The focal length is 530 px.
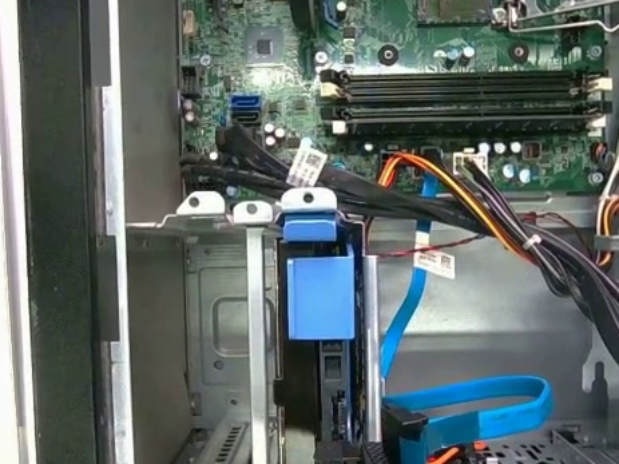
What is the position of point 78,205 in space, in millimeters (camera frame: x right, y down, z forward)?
(-67, -8, 155)

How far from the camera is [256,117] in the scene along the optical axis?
30.7cm

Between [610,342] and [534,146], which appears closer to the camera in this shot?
[610,342]

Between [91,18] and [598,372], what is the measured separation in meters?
0.271

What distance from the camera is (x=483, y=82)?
0.303 meters

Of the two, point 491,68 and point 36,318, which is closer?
point 36,318

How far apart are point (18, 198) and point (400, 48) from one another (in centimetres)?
25.3

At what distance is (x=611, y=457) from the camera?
0.939ft

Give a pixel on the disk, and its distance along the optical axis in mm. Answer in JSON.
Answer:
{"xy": [320, 297], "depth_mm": 169}

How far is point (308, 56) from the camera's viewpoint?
1.029 ft

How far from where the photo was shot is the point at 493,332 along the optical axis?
0.324 metres

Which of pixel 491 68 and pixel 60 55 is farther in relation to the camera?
pixel 491 68

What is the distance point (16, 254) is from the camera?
0.337 m

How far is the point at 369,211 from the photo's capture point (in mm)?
255

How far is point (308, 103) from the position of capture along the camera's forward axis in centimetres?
31.2

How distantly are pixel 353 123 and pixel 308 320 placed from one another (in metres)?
0.152

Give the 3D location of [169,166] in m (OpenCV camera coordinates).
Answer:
(-0.074, -0.034, 0.282)

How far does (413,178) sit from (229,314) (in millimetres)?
137
